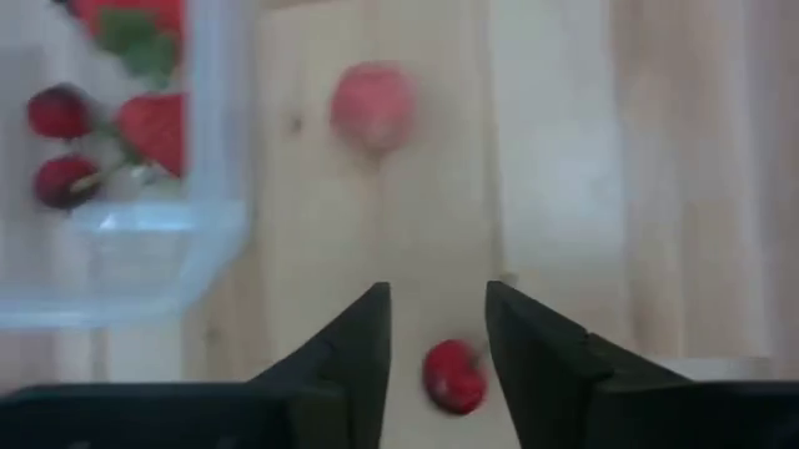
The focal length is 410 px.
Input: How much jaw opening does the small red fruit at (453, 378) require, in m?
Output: 0.021 m.
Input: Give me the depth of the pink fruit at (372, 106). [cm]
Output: 13.7 cm.
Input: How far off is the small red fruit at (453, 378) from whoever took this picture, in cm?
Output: 13.7 cm.
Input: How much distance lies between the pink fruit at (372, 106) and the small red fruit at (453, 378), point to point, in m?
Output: 0.096 m.
